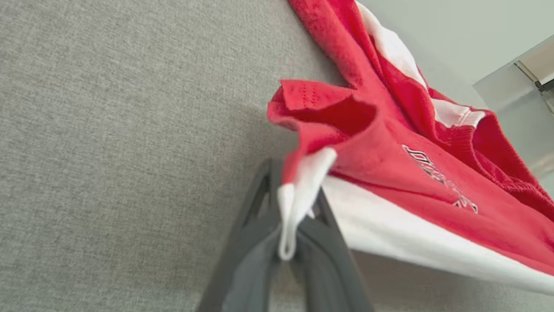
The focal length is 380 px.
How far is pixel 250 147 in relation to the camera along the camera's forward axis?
223 millimetres

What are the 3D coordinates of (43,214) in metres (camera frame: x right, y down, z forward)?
(-0.092, 0.023, 0.146)

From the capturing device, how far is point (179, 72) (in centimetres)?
21.1

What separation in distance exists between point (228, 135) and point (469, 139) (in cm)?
22.1

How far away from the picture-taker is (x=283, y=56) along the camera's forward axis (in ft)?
0.92

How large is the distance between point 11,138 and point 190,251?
0.09 meters

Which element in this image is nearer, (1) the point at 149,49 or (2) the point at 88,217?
(2) the point at 88,217

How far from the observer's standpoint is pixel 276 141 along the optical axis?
23.7 cm

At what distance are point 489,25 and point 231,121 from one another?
106.3cm

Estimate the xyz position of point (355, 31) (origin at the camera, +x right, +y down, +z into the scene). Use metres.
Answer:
(0.071, -0.112, 0.337)

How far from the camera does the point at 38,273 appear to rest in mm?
140

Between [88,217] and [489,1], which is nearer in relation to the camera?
[88,217]

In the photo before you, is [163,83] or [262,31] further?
[262,31]

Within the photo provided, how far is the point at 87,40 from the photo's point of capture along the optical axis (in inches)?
7.19

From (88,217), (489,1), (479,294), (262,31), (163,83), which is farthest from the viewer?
(489,1)

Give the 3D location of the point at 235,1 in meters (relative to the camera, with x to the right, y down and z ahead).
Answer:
(-0.030, -0.114, 0.274)

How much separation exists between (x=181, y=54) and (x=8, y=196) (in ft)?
0.39

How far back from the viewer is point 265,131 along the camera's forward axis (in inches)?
9.26

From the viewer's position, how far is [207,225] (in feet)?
0.62

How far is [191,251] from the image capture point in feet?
0.59

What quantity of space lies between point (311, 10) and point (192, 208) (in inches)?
8.22

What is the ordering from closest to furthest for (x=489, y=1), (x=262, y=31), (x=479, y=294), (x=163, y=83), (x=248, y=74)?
(x=163, y=83) < (x=248, y=74) < (x=262, y=31) < (x=479, y=294) < (x=489, y=1)

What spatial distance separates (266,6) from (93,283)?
236 millimetres
